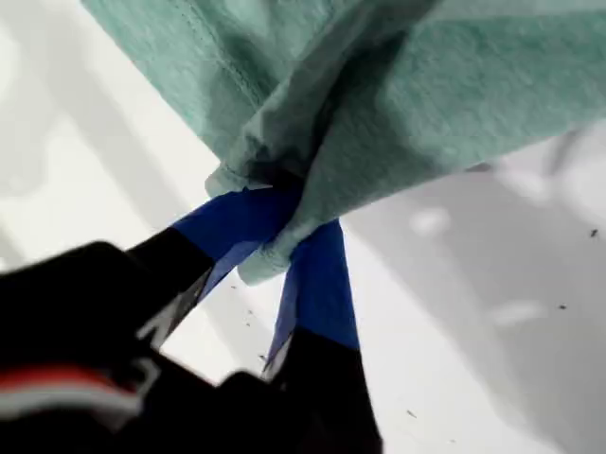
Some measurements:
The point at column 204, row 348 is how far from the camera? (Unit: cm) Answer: 26.9 cm
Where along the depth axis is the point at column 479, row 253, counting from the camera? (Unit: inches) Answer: 5.6 in
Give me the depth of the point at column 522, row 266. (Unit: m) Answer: 0.138 m
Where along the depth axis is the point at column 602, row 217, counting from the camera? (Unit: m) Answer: 0.119 m
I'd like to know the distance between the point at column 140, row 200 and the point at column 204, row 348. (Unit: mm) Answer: 101 mm
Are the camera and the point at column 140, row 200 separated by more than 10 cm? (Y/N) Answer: Y
